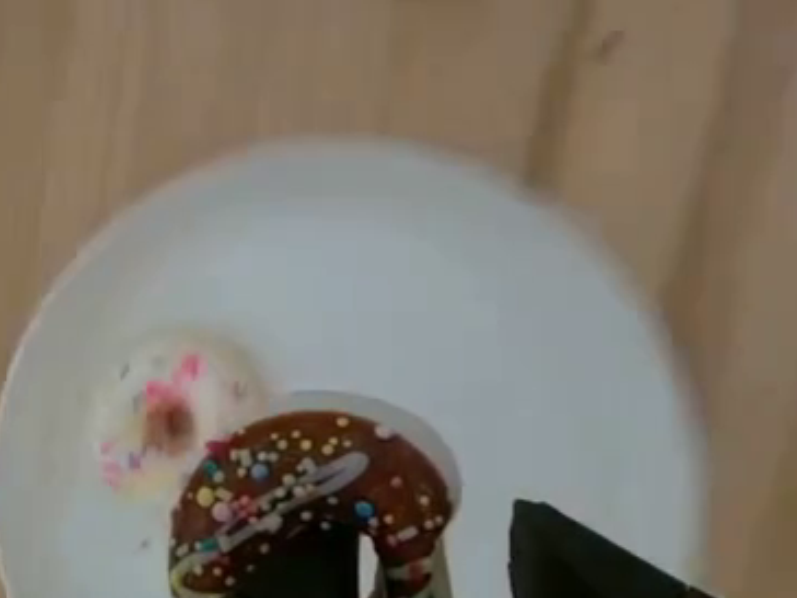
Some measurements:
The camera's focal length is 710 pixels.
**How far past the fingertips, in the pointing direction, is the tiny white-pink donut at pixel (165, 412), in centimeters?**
About 9.4 centimeters.

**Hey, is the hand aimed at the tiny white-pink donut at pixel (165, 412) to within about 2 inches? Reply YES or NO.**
NO.

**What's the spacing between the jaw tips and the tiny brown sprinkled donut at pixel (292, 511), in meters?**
About 0.026 meters.

